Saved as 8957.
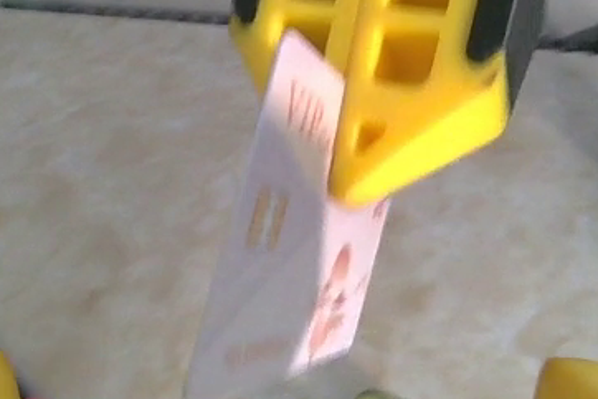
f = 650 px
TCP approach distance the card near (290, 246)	2.2 cm
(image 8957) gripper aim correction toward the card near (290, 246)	Right: 0.2 cm, then up: 1.0 cm
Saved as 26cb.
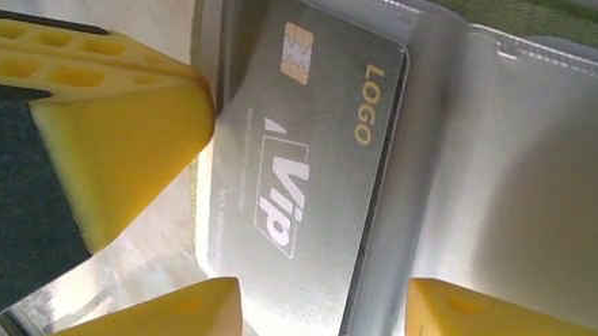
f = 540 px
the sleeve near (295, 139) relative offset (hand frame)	Left: 0.6 cm, then up: 1.7 cm, then forward: 2.9 cm
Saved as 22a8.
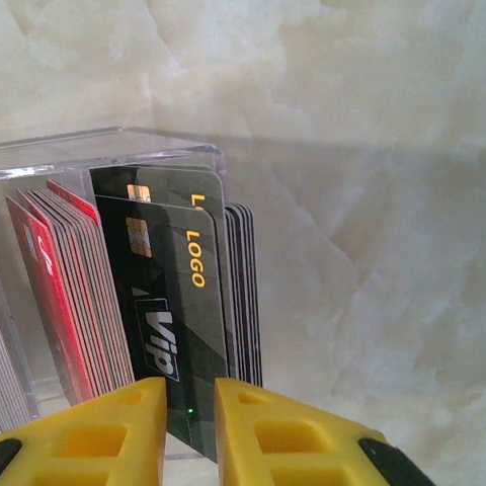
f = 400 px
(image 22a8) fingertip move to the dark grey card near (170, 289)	Left: 0.6 cm, then up: 1.7 cm, then forward: 2.1 cm
